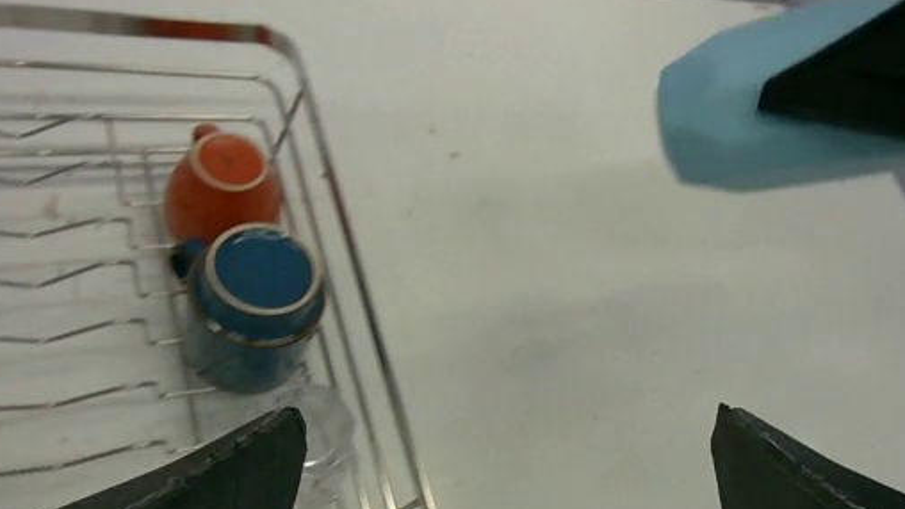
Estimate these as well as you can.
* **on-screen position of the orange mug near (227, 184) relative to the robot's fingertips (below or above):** above
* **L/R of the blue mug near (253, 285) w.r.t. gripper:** left
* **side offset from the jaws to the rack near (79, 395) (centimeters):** left 23.5
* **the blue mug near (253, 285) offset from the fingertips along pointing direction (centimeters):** 15.0
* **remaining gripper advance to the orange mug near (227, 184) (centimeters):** 22.2
